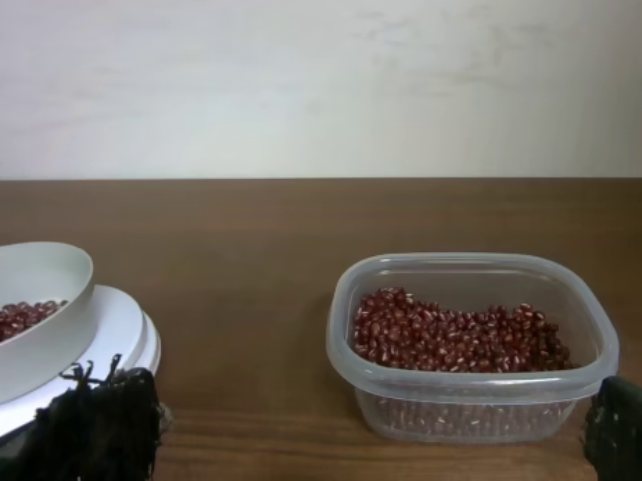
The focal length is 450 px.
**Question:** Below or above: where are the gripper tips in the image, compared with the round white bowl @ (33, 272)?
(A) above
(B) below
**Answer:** (B) below

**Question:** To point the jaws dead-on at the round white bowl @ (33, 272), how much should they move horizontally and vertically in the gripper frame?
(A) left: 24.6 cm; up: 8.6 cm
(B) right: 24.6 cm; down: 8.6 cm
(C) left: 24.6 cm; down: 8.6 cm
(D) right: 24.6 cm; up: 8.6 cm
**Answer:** (C) left: 24.6 cm; down: 8.6 cm

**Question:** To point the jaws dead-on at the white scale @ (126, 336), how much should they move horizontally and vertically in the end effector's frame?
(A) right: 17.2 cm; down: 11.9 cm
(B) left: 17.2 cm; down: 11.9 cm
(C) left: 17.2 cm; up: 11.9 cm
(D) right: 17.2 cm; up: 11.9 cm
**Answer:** (B) left: 17.2 cm; down: 11.9 cm

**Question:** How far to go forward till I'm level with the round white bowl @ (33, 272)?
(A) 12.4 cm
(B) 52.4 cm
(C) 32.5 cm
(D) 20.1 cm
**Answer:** (D) 20.1 cm

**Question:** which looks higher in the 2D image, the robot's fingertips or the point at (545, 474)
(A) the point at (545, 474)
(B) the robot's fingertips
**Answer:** (B) the robot's fingertips

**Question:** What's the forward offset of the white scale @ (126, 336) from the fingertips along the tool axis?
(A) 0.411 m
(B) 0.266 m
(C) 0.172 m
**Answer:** (C) 0.172 m

